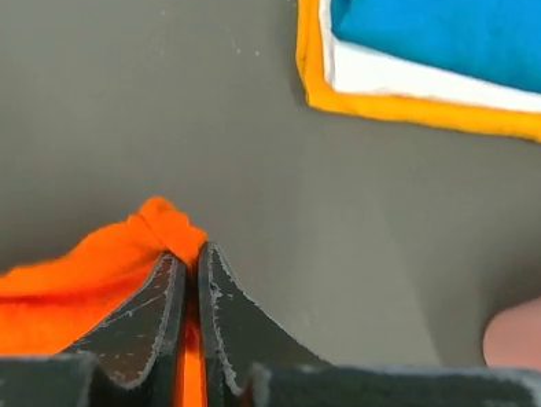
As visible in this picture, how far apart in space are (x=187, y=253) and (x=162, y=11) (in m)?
0.262

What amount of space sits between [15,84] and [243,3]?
0.520 ft

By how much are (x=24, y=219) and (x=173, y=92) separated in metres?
0.121

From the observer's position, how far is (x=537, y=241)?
36.3 centimetres

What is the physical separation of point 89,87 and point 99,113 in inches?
0.73

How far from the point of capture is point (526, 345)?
290mm

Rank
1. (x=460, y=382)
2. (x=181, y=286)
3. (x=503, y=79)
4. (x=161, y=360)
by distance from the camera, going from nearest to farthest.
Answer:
(x=460, y=382) < (x=161, y=360) < (x=181, y=286) < (x=503, y=79)

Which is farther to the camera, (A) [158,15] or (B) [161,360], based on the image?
(A) [158,15]

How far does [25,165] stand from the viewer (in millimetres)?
315

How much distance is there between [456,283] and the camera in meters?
0.350

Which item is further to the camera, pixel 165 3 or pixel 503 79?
pixel 165 3

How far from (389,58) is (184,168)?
13.5 centimetres

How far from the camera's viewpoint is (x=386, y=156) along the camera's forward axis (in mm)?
356

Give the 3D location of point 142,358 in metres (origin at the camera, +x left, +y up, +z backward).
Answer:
(0.018, -0.021, -0.074)

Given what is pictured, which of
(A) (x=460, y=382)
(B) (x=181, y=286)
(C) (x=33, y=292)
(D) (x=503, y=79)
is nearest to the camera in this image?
(A) (x=460, y=382)

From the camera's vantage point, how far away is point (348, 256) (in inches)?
13.44

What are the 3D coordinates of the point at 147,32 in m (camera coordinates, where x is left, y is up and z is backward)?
(0.081, 0.112, -0.342)

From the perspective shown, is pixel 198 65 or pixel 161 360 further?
pixel 198 65

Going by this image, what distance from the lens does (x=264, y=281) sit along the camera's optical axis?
1.082 feet

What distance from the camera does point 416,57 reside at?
11.49 inches

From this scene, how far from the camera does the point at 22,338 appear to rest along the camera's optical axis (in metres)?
0.264

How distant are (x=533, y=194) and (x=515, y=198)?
0.013m

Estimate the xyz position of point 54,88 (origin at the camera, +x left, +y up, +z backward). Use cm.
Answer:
(13.7, 7.3, -32.5)
